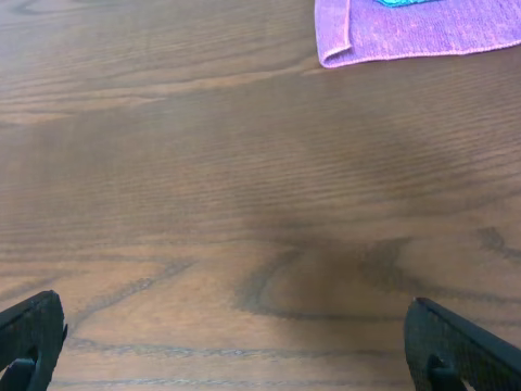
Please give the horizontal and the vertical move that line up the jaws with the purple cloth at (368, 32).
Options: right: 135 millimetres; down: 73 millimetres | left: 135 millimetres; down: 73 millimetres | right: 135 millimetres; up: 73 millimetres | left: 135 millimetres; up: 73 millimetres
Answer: right: 135 millimetres; up: 73 millimetres
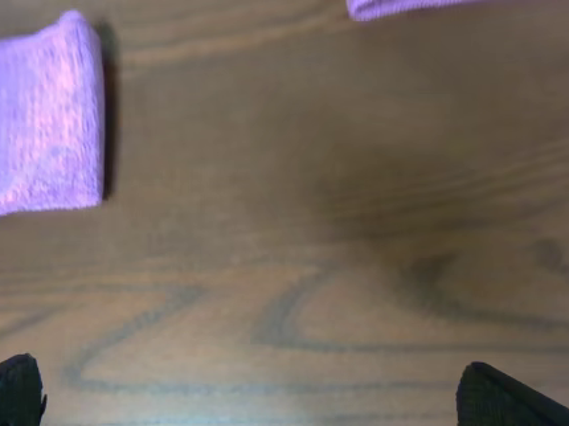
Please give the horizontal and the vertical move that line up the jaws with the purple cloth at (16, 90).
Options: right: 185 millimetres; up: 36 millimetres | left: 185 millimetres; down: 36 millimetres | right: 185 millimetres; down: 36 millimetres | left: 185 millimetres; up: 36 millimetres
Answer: left: 185 millimetres; up: 36 millimetres
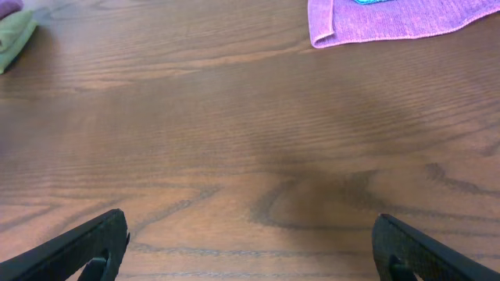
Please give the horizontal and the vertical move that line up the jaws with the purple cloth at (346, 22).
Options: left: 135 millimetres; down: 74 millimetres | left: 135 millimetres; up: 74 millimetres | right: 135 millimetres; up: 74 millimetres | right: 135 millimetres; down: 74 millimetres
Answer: right: 135 millimetres; up: 74 millimetres
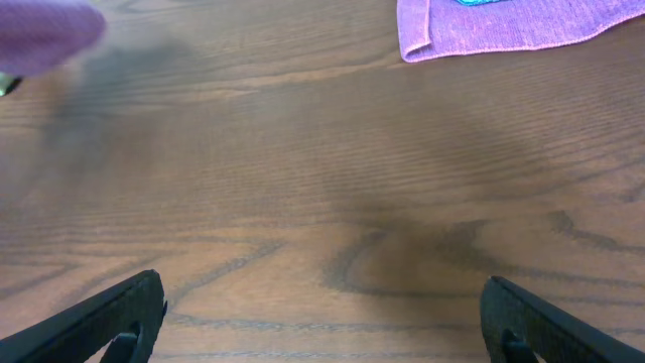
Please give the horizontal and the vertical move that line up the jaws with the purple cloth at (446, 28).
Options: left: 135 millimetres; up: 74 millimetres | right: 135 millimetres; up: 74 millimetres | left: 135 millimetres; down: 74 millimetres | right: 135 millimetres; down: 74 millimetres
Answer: right: 135 millimetres; up: 74 millimetres
